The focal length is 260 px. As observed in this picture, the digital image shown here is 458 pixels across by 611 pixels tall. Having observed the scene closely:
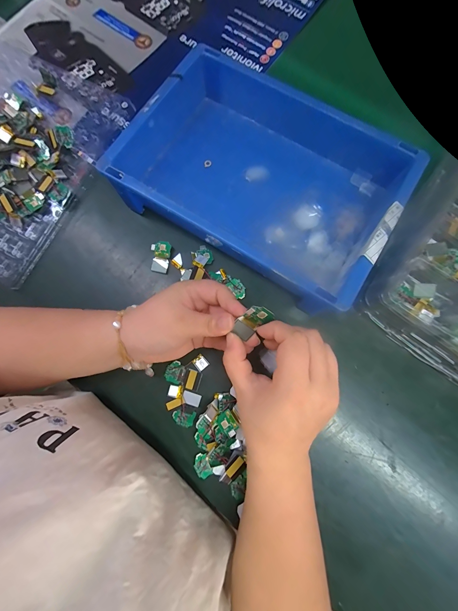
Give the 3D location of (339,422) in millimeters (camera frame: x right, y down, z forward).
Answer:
(125, 133, 298)

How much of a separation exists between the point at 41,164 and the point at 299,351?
0.40 metres

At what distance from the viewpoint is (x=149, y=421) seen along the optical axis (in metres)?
0.30

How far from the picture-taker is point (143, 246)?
34.0 centimetres

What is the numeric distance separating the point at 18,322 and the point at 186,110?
0.33m

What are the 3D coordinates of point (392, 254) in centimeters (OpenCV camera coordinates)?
(18.1, -5.7, 29.0)

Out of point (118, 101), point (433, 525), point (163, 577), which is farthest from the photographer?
point (118, 101)

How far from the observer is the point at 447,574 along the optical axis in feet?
0.90

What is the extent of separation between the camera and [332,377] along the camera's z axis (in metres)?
0.21

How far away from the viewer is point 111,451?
0.22m

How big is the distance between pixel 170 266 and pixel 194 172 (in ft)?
0.42

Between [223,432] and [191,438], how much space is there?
4.1 centimetres

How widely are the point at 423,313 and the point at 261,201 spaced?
0.22 meters

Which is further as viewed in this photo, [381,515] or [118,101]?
[118,101]

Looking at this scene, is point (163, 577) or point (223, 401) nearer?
point (163, 577)

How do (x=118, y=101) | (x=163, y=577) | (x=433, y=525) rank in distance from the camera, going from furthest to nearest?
1. (x=118, y=101)
2. (x=433, y=525)
3. (x=163, y=577)

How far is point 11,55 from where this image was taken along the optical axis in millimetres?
382

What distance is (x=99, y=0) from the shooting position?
42.8cm

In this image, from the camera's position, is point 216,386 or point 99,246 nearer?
point 216,386

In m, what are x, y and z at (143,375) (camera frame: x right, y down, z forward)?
(-0.100, 0.082, 0.305)

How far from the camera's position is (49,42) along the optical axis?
1.338 ft

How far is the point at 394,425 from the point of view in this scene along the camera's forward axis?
0.30m

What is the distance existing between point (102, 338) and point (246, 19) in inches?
21.07
